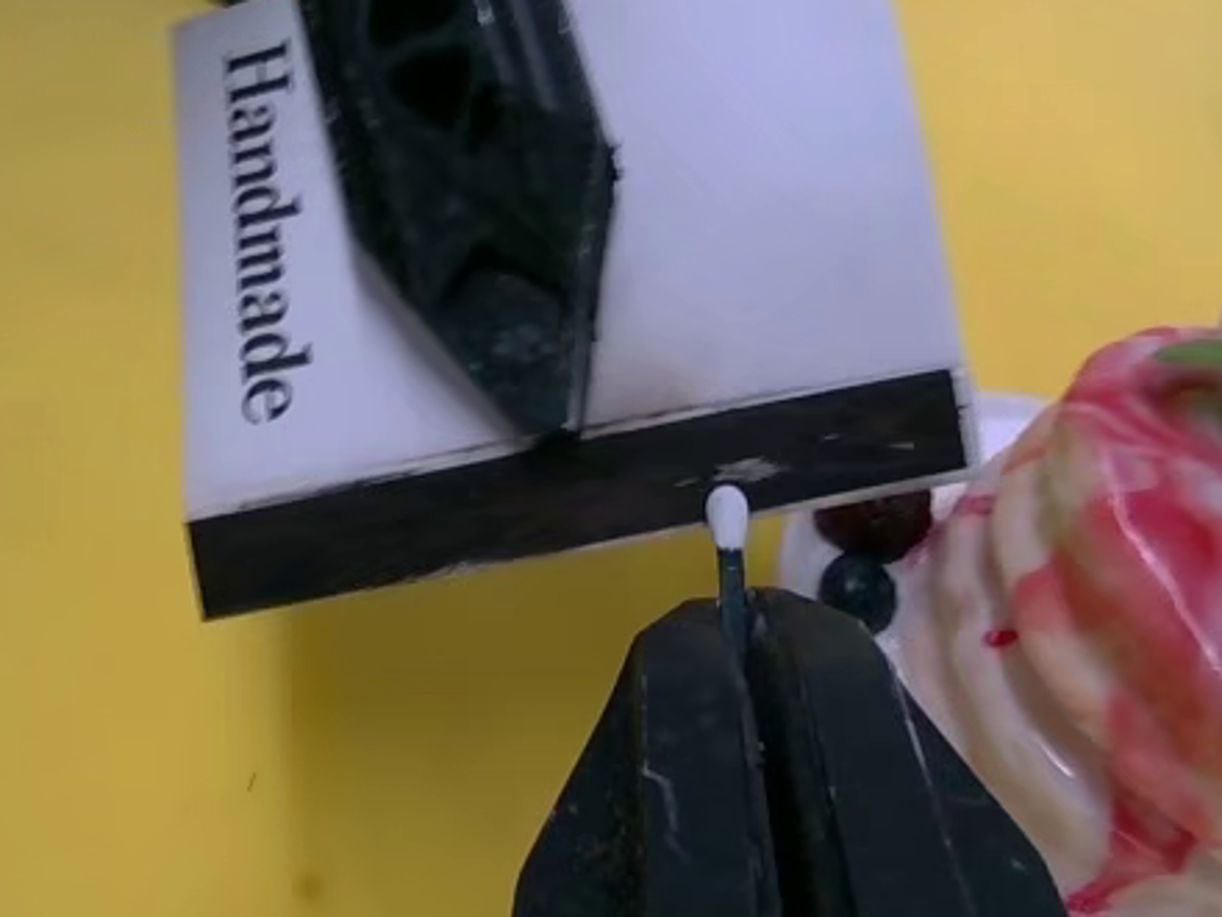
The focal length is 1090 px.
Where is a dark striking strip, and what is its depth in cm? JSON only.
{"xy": [884, 434], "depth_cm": 11.1}
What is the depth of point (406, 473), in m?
0.114
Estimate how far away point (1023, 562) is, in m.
0.159
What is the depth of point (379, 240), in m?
0.115
